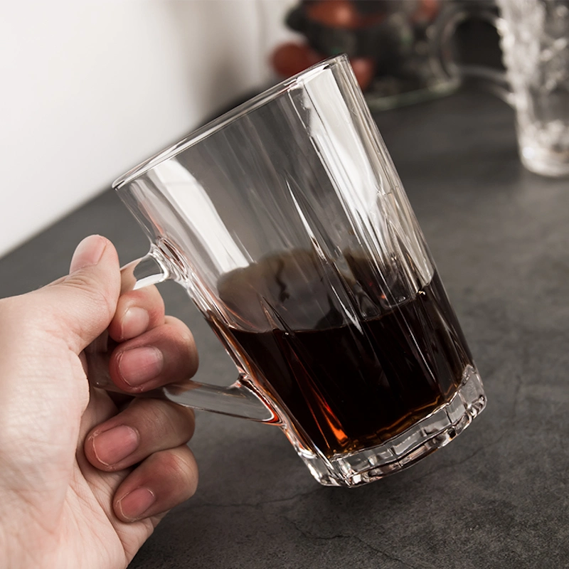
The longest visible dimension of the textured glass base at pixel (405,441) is 5.7 cm.
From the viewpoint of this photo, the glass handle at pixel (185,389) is 35.0 cm away.
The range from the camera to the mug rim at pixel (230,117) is 29.3 cm.
